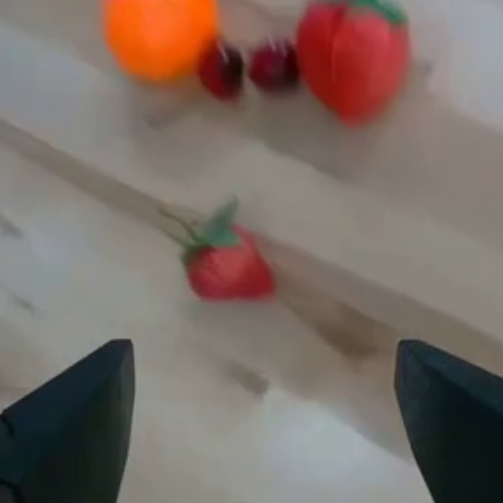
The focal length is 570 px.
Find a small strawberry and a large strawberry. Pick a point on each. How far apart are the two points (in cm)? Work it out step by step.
Small strawberry: pixel (227, 268), depth ≈ 22.3 cm
Large strawberry: pixel (350, 51), depth ≈ 20.6 cm
Offset across the image ≈ 9.0 cm
Depth offset = 22.3 − 20.6 = 1.7 cm
Straight-line distance = √(offset across the image² + depth offset²) = √(9.0² + 1.7²) = 9.2 cm
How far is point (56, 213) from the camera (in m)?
0.281
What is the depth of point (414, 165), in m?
0.231
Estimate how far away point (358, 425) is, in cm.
22.9
